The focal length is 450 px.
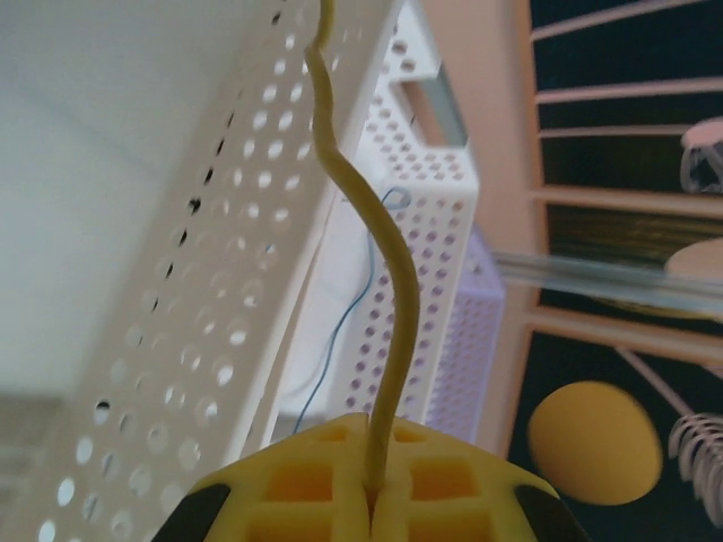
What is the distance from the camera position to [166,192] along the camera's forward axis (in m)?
0.199

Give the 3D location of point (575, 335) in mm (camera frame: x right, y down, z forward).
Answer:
(357, 103, 735)

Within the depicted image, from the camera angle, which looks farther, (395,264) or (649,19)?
(649,19)

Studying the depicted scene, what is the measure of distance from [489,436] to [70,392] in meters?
0.689

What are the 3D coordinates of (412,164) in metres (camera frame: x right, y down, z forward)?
(0.042, -0.085, 0.349)

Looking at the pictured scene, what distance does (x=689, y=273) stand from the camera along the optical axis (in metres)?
0.652

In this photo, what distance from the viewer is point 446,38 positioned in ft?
1.136

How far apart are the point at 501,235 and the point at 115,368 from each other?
63.3cm

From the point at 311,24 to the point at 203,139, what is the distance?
7.1cm

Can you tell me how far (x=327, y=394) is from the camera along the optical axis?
1.190ft

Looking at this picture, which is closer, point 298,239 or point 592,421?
point 298,239

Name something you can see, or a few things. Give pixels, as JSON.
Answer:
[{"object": "yellow cable", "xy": [390, 260]}]

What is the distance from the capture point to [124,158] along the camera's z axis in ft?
0.584

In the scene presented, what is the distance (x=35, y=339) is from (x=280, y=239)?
0.095 m

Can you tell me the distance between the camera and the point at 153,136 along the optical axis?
0.188 m

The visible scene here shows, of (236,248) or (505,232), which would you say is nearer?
(236,248)

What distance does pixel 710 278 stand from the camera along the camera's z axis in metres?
0.644

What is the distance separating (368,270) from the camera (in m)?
0.384
